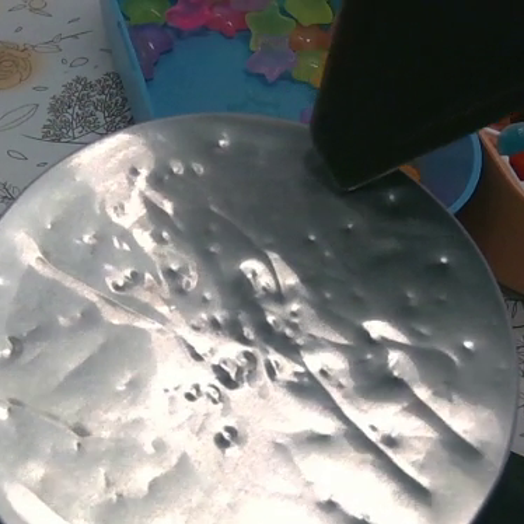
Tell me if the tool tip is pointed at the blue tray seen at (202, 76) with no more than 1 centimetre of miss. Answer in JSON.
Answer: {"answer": false}
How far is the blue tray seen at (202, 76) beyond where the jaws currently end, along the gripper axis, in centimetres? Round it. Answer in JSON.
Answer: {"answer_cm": 15}
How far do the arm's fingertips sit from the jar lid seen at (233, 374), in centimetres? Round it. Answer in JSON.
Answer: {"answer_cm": 7}
